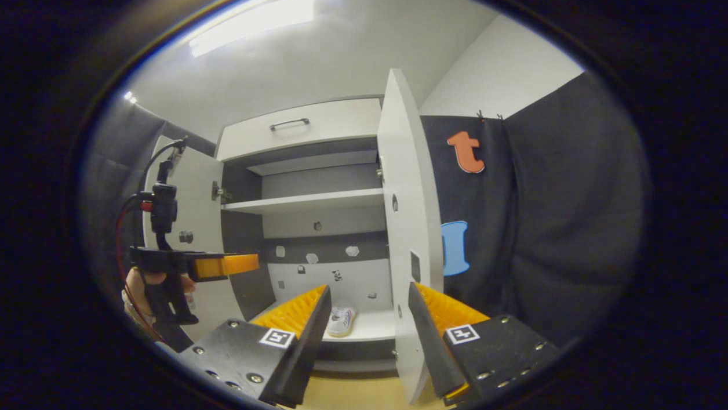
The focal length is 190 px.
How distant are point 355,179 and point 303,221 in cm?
27.8

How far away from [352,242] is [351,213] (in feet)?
0.400

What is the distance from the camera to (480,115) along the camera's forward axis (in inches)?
31.92

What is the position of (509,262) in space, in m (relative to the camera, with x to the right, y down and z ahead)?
(0.733, 0.326, 0.677)

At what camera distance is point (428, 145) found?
2.749 ft

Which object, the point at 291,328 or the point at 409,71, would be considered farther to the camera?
the point at 409,71

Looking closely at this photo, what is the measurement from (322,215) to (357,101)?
47.7 cm

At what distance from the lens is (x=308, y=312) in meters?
0.098

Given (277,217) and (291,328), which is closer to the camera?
(291,328)

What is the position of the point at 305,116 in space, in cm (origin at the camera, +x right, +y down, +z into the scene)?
(-16.9, -29.1, 46.2)

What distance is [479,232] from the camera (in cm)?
72.8

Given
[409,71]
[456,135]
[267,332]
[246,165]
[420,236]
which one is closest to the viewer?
[267,332]

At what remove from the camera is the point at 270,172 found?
69.3 cm

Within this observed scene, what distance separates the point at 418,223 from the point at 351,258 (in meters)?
0.535

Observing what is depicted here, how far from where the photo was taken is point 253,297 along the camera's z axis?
49.8cm

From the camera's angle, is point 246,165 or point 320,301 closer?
point 320,301

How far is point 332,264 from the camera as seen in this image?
0.668 metres

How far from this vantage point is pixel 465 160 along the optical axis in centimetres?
76.9

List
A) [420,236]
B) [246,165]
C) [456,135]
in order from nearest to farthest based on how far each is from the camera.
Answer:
[420,236] → [246,165] → [456,135]

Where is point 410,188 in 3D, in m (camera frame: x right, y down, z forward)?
(0.053, -0.022, 0.204)

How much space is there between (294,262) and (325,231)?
198 millimetres

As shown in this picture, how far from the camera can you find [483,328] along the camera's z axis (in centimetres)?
5.8

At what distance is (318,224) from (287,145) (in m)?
0.364
